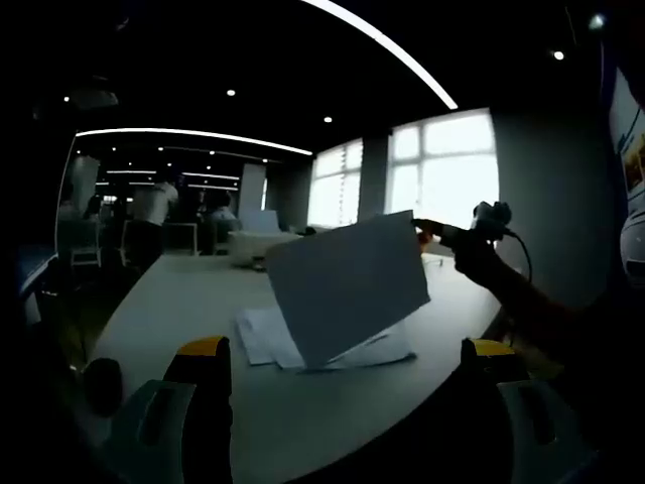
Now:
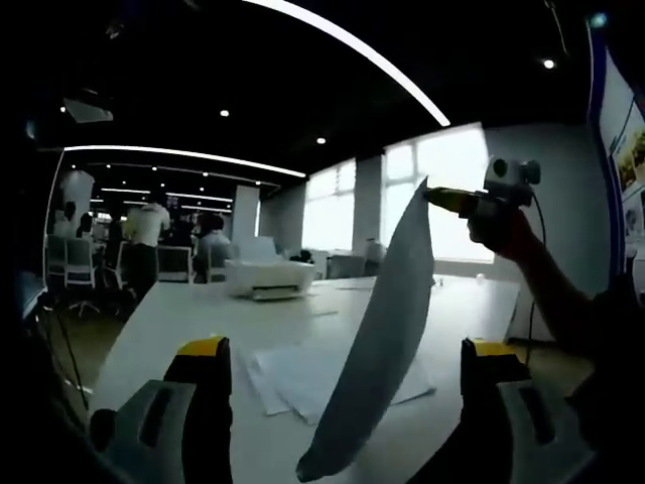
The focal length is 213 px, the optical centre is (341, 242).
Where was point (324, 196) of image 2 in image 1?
[330, 173]
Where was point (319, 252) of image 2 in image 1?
[324, 229]
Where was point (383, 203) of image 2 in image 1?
[389, 182]
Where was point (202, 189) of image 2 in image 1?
[208, 167]
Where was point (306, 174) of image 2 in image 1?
[314, 153]
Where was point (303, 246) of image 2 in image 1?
[309, 223]
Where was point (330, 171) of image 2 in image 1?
[337, 150]
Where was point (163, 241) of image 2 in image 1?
[170, 219]
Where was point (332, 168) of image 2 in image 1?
[339, 147]
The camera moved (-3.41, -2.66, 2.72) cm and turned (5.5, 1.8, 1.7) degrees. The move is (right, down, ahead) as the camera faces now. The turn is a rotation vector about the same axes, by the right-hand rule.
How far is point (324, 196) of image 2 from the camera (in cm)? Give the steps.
Same point in image 1: (330, 173)
Lens distortion: small
Without the rotation = (330, 173) rotated by (-5.5, -1.8, -1.7) degrees = (322, 195)
Disparity in x = 322 − 324 = -2 px, too small to triangulate
Depth by eye ≈ 456.3 cm
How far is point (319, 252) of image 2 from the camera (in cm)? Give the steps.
Same point in image 1: (324, 229)
Lens distortion: small
Without the rotation = (324, 229) rotated by (-5.5, -1.8, -1.7) degrees = (317, 250)
Disparity in x = 317 − 319 = -2 px, too small to triangulate
Depth by eye ≈ 435.9 cm
